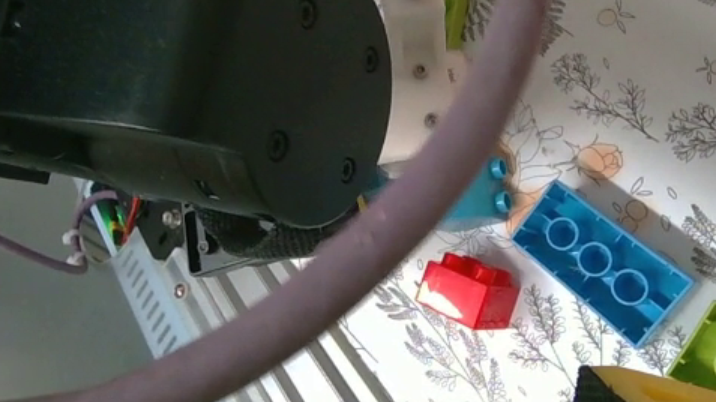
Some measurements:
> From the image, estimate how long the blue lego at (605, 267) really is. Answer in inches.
2.4 in
